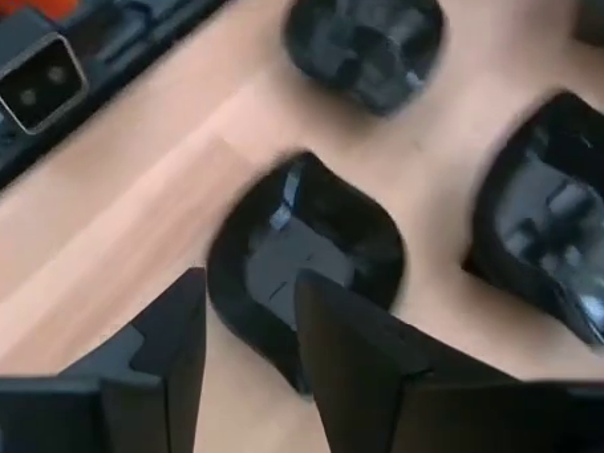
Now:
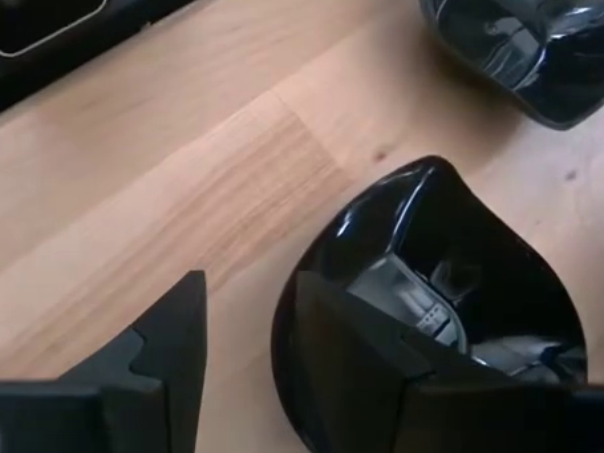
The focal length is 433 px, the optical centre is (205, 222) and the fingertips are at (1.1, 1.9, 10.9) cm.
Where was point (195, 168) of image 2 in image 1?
[156, 184]
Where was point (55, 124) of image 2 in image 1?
[63, 169]
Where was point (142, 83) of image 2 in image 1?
[117, 132]
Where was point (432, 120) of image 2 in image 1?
[316, 125]
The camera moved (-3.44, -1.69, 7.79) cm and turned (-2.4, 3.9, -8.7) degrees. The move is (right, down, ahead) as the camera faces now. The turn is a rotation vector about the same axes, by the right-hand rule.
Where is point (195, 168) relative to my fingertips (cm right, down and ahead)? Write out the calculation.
Same point in image 1: (156, 184)
Lens distortion: small
Corrected for the turn = (156, 184) rotated by (2.4, -3.9, 8.7) degrees = (133, 156)
Parallax in x = 133 - 195 = -62 px
Pixels from centre = 133 - 205 = -72 px
Depth = (focal length × move right - pixels from centre × move ahead) / parallax = (433 × (-3.44) - (-72) × 7.79) / (-62) = (-1489.52 - (-560.88)) / (-62) = -928.64 / (-62) = 15.0 cm
Right of the camera = (x - centre x) × depth / focal length = (195 - 205) × 15.0 / 433 = -0.3 cm
Down from the camera = (y - centre y) × depth / focal length = (168 - 222) × 15.0 / 433 = -1.9 cm
From the fingertips = (right, down, depth) - fingertips = (-0.3, -1.9, 15.0) - (1.1, 1.9, 10.9) = (-1.4, -3.8, 4.1) cm
Between the fingers? no
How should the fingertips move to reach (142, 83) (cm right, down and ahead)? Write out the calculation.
Same point in image 1: (117, 132)
Lens distortion: small
Corrected for the turn = (117, 132) rotated by (2.4, -3.9, 8.7) degrees = (101, 97)
Parallax in x = 101 - 142 = -41 px
Pixels from centre = 101 - 205 = -104 px
Depth = (focal length × move right - pixels from centre × move ahead) / parallax = (433 × (-3.44) - (-104) × 7.79) / (-41) = (-1489.52 - (-810.16)) / (-41) = -679.36 / (-41) = 16.6 cm
Right of the camera = (x - centre x) × depth / focal length = (142 - 205) × 16.6 / 433 = -2.4 cm
Down from the camera = (y - centre y) × depth / focal length = (83 - 222) × 16.6 / 433 = -5.3 cm
From the fingertips = (right, down, depth) - fingertips = (-2.4, -5.3, 16.6) - (1.1, 1.9, 10.9) = (-3.5, -7.2, 5.7) cm
Between the fingers? no
